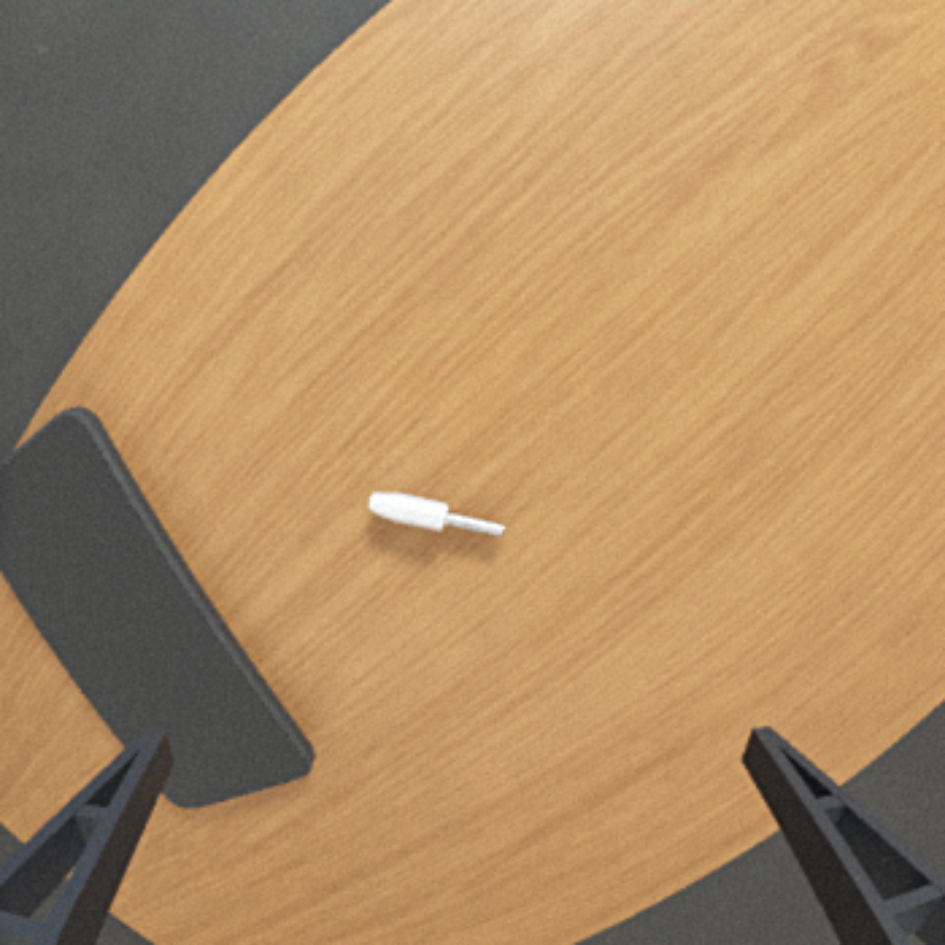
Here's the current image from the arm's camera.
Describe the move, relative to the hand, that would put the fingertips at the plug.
left 6 mm, up 15 mm and forward 88 mm

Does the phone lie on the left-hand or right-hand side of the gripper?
left

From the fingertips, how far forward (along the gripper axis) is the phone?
97 mm

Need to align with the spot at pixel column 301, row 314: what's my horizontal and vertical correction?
left 43 mm and up 71 mm

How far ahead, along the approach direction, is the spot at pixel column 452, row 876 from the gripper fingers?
93 mm

